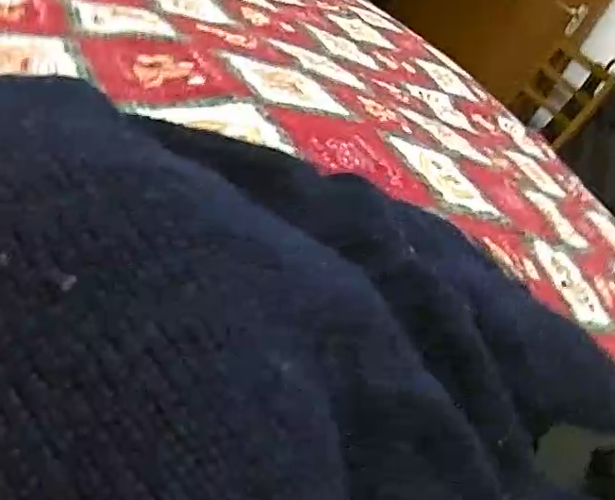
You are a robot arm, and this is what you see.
Relative to the camera, pixel (x=202, y=63) sits at a depth of 15.3 inches.
As far as I can tell, pixel (x=96, y=371) is 2.9 inches from the camera.
Of the pair pixel (x=608, y=242) and pixel (x=560, y=304), the one farther out is pixel (x=608, y=242).
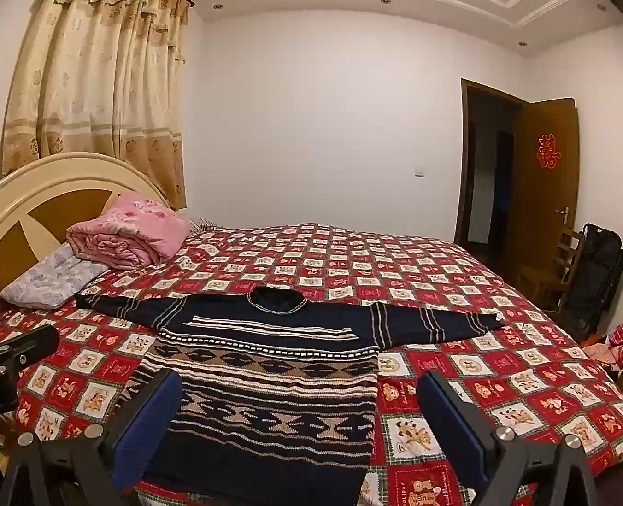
Relative to the camera, pixel (x=255, y=229) sits at a depth of 67.3 inches.
As far as I can tell, pixel (x=509, y=154) is 121.3 inches from the camera.
Of the pair pixel (x=254, y=323) and pixel (x=278, y=183), the one farther out is pixel (x=278, y=183).
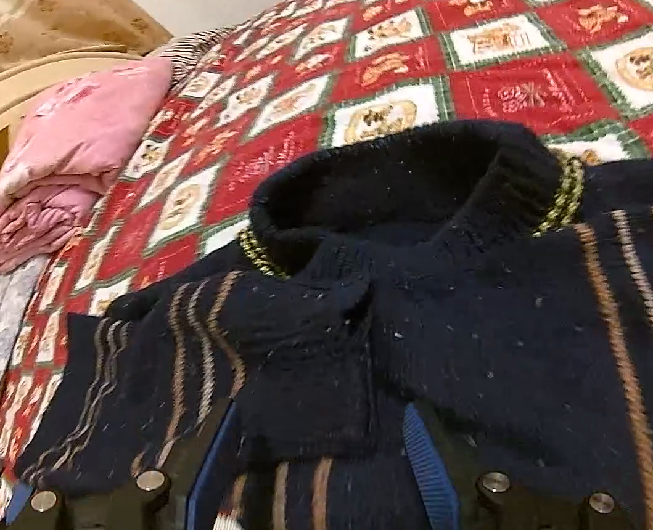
Relative to the camera, pixel (x=423, y=160) sits at a depth of 6.2 inches.
As far as I can tell, pixel (x=430, y=317) is 5.3 inches from the camera.
Of the pair pixel (x=626, y=309) and pixel (x=304, y=430), the one farther out is pixel (x=304, y=430).
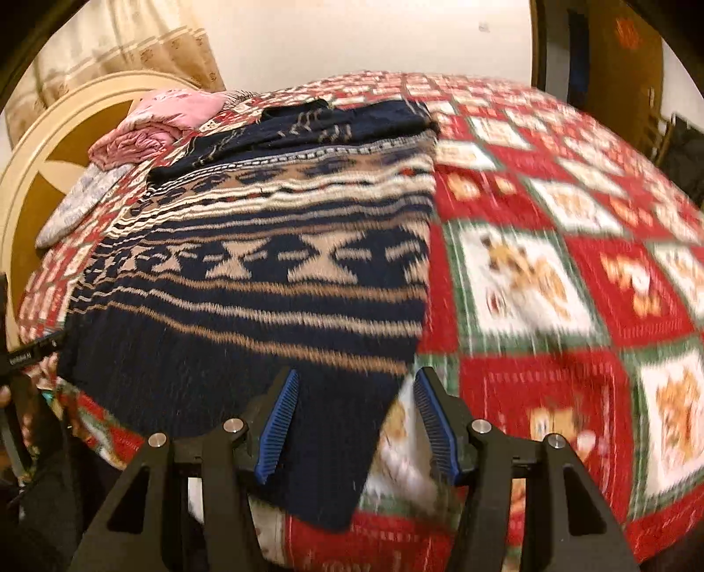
Relative to the camera, pixel (x=397, y=485) sits at a depth of 3.7 inches.
As far as I can tell, pixel (x=342, y=121) is 13.8 inches from the camera.
Of the pair pixel (x=269, y=258) and pixel (x=318, y=420), the one farther out is pixel (x=269, y=258).
